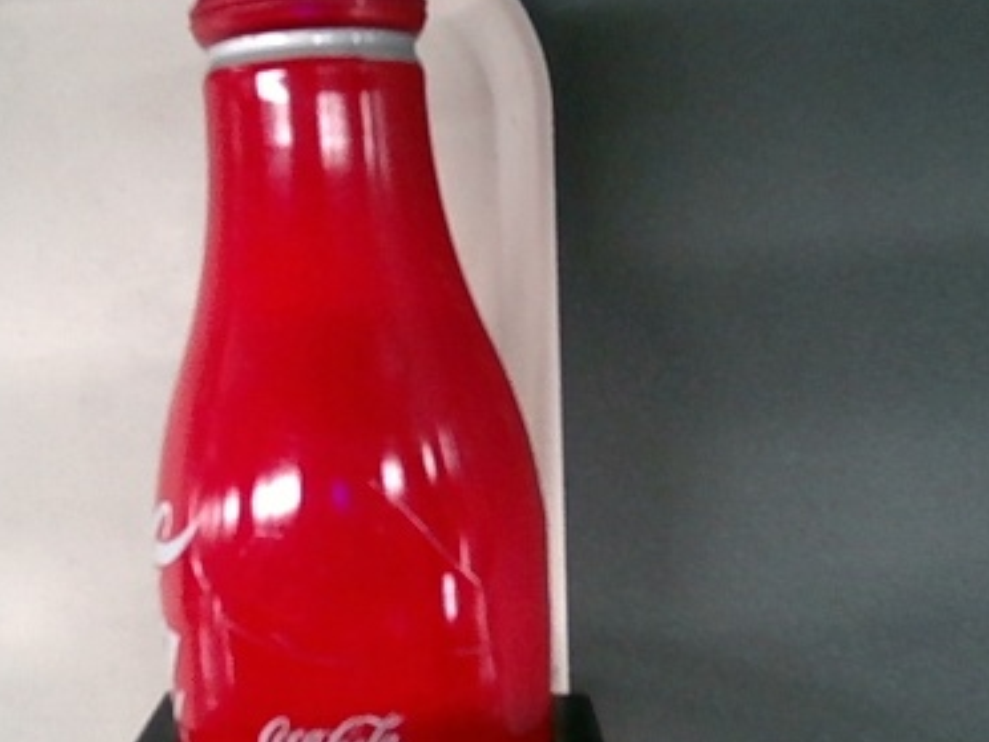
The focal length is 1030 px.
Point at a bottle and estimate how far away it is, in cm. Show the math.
Pixel: (349, 495)
Opposite edges: (166, 449), (530, 449)
Size in pixels = 530 - 166 = 364 px
Physical size: about 4.5 cm
Depth = focal length * physical size / size in pixels = 1030 * 4.5 / 364 = 12.7 cm
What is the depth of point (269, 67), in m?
0.117
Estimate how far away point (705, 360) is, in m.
0.189
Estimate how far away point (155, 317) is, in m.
0.194
